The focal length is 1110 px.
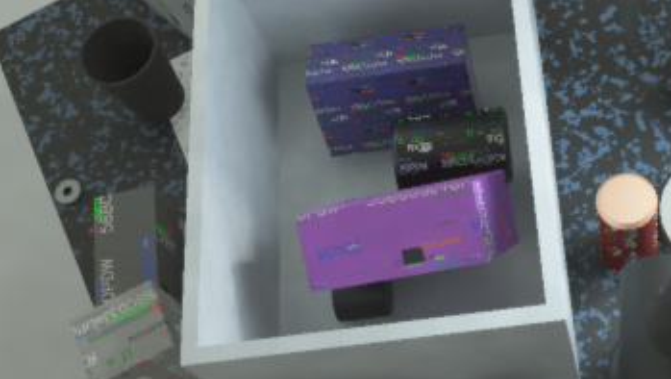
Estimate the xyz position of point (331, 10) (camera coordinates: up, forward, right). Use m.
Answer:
(0.183, 1.140, -0.004)

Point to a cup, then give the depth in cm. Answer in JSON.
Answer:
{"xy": [124, 58], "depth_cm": 123.0}

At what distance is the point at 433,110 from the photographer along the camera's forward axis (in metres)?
1.100

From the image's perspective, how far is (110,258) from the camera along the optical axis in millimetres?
1113

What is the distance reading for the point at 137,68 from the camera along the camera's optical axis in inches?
49.19

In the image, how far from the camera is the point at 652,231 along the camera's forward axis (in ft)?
3.187

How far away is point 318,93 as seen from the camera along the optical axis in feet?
3.583

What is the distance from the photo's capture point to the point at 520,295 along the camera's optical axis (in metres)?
1.070

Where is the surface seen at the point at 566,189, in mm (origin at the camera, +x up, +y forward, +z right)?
(-1, 1104, 232)

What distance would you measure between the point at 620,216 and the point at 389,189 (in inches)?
11.12

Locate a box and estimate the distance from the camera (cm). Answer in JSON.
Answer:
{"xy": [145, 358], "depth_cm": 93.4}

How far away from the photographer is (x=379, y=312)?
1.065 meters

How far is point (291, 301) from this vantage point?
112.8 centimetres
